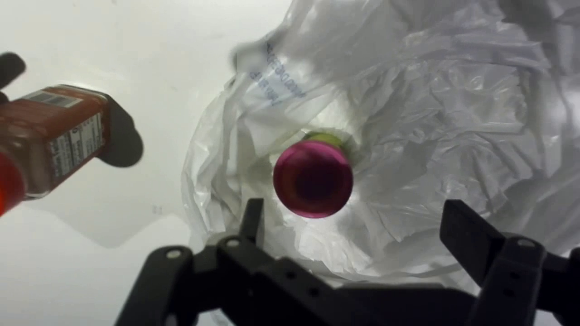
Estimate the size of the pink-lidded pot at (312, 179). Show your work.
Physical size ≈ 5.2 cm
Edges: (299, 141), (326, 216)
Size in pixels = √((326 - 299)² + (216 - 141)²) = 80 px
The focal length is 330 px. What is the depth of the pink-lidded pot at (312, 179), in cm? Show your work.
Distance = focal length × physical size / size in pixels = 330 × 5.2 / 80 = 21.4 cm
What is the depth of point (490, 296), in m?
0.082
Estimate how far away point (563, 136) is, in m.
0.223
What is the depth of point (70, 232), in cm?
32.1
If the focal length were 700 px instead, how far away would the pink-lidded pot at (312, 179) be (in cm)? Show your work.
Distance = focal length × physical size / size in pixels = 700 × 5.2 / 80 = 45.5 cm
